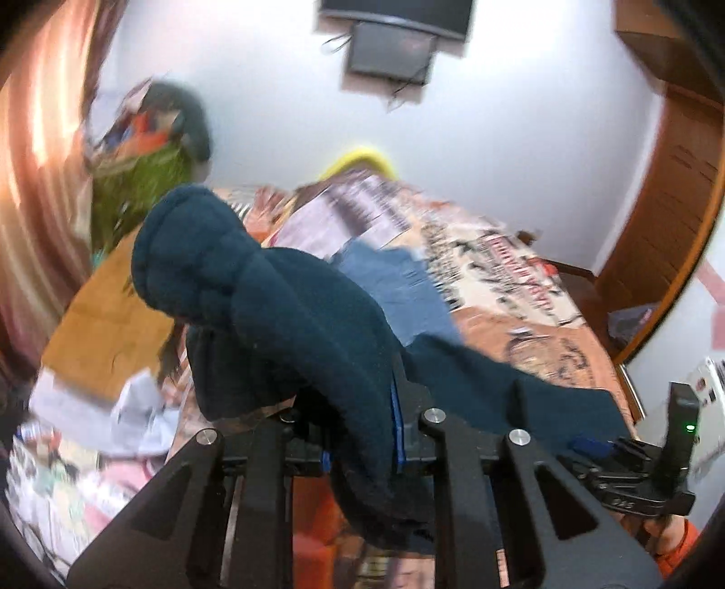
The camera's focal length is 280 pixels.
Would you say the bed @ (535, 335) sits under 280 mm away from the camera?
No
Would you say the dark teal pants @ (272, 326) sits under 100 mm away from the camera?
Yes
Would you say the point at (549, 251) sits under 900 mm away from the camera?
No
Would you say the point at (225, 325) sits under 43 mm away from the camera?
No
